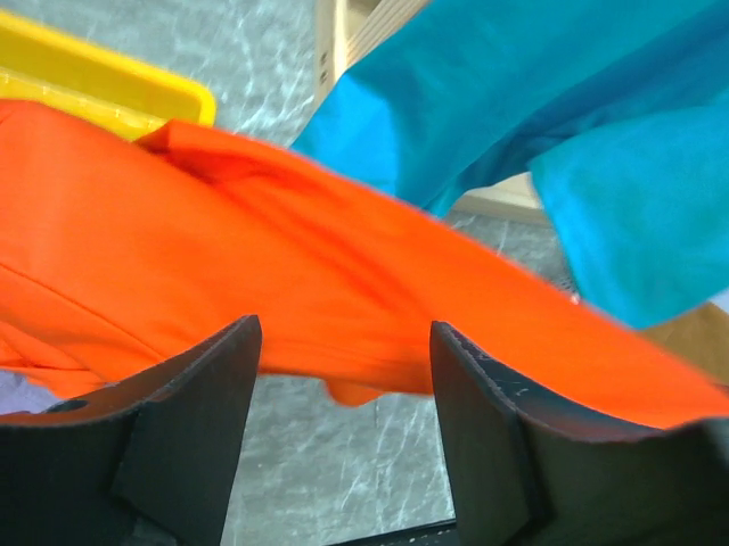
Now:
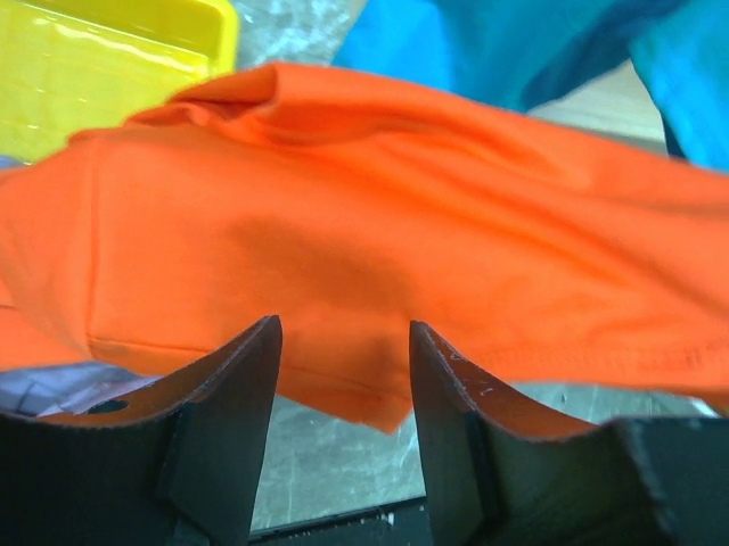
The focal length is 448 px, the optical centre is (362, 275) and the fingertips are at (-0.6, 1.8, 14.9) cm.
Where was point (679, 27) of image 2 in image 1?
[562, 156]
